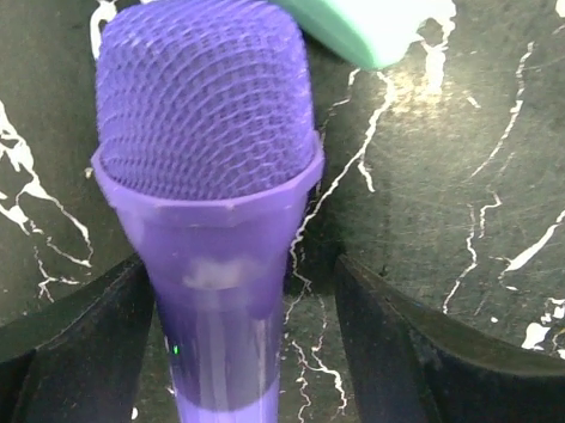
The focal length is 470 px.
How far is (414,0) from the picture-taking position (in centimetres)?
9.5

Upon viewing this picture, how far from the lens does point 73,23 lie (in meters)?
0.11

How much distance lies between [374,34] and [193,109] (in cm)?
4.1

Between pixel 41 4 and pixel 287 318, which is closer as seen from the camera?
pixel 41 4

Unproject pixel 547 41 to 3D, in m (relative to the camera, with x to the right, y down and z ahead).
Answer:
(0.065, -0.042, 0.119)

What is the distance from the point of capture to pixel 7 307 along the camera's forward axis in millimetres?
159

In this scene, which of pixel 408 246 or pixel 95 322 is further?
pixel 408 246

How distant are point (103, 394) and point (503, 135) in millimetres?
120

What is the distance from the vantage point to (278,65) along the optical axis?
0.275 ft

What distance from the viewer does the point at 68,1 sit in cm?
11.0

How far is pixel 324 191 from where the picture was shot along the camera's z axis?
0.455ft

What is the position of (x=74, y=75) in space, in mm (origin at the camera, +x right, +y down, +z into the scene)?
(-55, -36, 119)

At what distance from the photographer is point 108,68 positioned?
82mm

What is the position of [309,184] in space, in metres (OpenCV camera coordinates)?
(0.005, -0.005, 0.096)

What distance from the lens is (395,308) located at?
9.9cm

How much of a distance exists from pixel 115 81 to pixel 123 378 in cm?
7.1

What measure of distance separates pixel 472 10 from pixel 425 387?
88 mm

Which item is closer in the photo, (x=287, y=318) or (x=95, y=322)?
(x=95, y=322)

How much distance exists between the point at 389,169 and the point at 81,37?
89mm

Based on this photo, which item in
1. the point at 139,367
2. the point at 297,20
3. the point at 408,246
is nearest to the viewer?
the point at 297,20

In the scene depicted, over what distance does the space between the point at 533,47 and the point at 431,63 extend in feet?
0.08

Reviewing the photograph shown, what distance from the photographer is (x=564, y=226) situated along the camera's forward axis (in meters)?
0.15

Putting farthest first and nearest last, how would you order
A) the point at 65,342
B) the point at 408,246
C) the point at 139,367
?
1. the point at 408,246
2. the point at 139,367
3. the point at 65,342
